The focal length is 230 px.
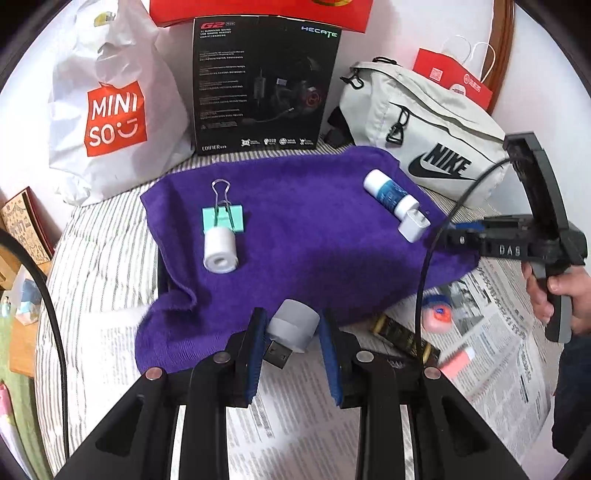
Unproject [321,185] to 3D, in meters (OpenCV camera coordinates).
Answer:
(0.040, -0.097, 0.299)

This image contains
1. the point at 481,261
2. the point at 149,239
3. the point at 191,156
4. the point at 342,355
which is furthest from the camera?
the point at 191,156

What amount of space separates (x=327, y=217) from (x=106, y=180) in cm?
30.1

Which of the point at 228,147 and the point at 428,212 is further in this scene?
the point at 228,147

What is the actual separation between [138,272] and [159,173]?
0.166 meters

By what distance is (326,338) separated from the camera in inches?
3.75

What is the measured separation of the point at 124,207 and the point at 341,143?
1.291ft

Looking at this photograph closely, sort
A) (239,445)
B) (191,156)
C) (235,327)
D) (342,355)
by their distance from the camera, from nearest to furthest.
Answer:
(342,355) → (239,445) → (235,327) → (191,156)

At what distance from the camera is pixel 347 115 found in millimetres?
361

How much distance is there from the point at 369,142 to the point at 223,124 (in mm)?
241

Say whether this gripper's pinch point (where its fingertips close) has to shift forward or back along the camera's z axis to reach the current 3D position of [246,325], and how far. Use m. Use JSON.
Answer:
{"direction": "forward", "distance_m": 0.041}

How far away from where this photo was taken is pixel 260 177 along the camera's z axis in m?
0.271

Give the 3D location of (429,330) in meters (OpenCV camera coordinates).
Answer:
(0.133, 0.072, 0.183)

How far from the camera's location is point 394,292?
0.682 feet

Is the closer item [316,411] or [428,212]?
[316,411]

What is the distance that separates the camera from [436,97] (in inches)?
10.20

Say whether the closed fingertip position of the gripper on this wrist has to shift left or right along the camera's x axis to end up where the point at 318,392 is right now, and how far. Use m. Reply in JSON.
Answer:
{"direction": "right", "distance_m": 0.020}

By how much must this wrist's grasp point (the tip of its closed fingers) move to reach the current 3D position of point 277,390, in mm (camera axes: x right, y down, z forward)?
(-10, 65, 18)

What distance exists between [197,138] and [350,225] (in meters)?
0.265

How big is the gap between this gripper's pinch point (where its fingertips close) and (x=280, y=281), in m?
0.073

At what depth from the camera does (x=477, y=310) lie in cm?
20.7

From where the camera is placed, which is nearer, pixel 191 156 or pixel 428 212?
pixel 428 212

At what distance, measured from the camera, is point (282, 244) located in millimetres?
227

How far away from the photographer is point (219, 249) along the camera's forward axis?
18.2cm

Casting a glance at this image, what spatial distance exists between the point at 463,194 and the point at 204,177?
1.442 ft

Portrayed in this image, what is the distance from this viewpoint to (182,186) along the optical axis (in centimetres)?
23.4

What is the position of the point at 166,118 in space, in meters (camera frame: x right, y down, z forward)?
(-0.163, -0.179, 0.222)
